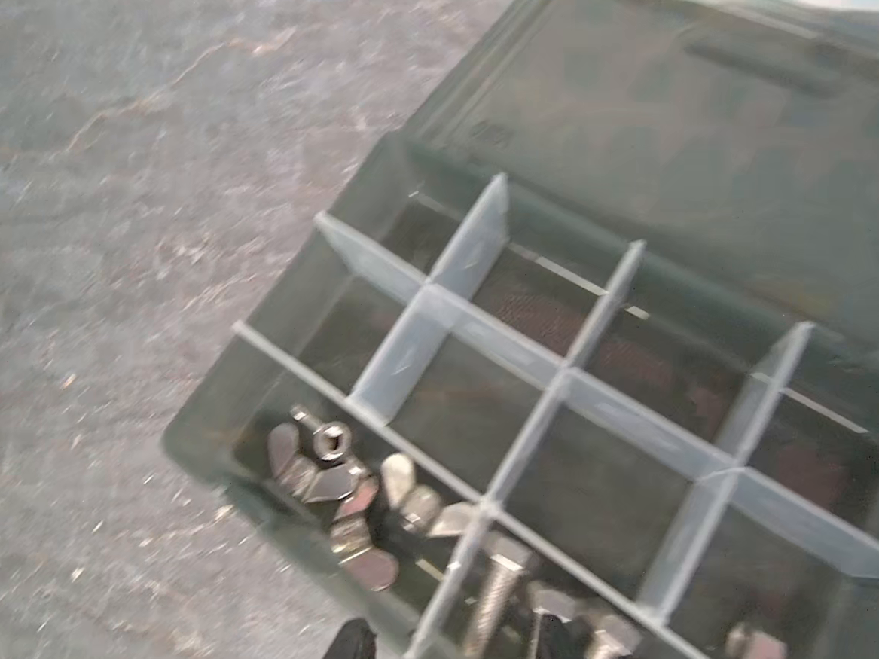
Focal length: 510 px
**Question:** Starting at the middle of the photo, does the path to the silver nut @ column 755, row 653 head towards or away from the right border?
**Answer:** towards

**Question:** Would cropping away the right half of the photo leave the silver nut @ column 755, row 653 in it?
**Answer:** no

